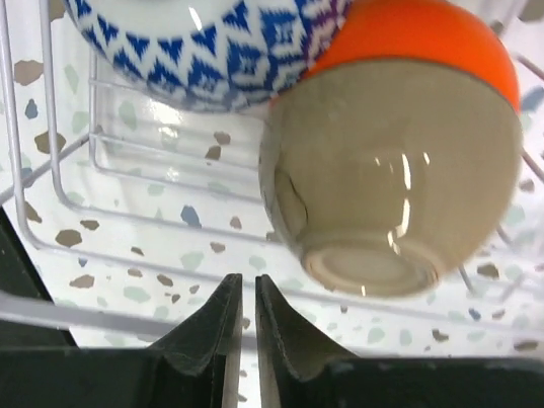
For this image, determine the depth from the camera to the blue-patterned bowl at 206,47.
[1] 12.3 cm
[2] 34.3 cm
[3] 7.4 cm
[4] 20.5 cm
1
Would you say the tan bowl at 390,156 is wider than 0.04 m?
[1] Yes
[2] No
1
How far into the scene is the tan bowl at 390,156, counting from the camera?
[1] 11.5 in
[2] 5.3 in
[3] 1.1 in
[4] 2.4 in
2
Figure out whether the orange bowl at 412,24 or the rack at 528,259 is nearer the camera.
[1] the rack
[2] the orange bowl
2
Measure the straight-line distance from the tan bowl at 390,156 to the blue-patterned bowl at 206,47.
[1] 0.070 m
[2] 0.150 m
1
